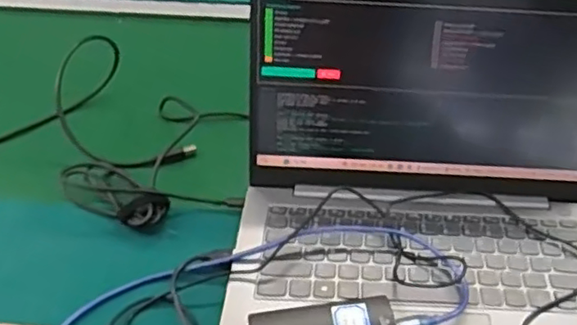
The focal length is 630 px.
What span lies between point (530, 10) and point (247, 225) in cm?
31.0

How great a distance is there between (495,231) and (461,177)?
0.062 m

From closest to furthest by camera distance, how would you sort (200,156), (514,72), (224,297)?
(224,297)
(514,72)
(200,156)

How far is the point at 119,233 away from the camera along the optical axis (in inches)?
22.12

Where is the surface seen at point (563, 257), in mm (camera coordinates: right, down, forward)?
(239, 82, 525)

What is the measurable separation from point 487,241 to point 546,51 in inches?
7.01

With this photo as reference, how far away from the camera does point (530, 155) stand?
1.883ft

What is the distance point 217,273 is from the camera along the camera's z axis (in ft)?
1.688

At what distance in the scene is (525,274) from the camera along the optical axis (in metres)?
0.510

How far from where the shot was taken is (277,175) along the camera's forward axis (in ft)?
1.958

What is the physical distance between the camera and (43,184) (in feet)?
2.013

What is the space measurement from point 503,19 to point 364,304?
11.03 inches

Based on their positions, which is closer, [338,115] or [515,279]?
[515,279]

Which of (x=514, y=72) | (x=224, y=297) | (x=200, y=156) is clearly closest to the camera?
(x=224, y=297)

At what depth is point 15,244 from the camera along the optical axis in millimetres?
557

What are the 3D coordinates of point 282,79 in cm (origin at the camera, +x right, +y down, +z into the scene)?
(-0.4, -7.4, 57.2)

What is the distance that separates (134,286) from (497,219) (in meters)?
0.320

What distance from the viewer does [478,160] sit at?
57.7 cm

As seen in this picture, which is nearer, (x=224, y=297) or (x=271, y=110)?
(x=224, y=297)

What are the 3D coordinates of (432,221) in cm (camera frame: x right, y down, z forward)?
(13.0, 5.3, 55.8)

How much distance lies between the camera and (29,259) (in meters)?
0.547

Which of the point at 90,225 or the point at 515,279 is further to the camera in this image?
the point at 90,225
